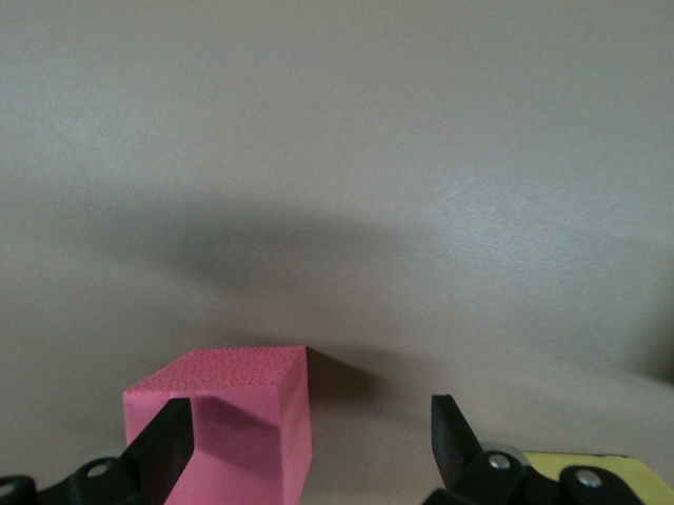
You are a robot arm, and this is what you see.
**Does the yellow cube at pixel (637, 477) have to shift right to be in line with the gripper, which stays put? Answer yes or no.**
No.

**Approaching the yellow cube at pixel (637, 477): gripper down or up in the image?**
Down.

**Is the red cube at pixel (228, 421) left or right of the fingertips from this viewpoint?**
Left.

